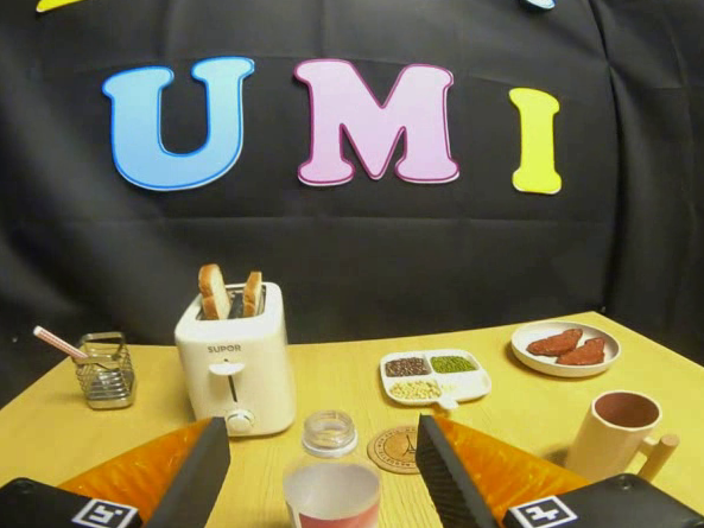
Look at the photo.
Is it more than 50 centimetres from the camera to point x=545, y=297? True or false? true
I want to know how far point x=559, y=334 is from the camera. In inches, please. around 25.3 inches
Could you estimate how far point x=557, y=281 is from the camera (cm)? around 91.5 centimetres
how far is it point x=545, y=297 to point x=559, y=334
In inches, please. around 11.6 inches
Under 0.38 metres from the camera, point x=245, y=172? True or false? false
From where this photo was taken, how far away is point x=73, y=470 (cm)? around 29.1 centimetres
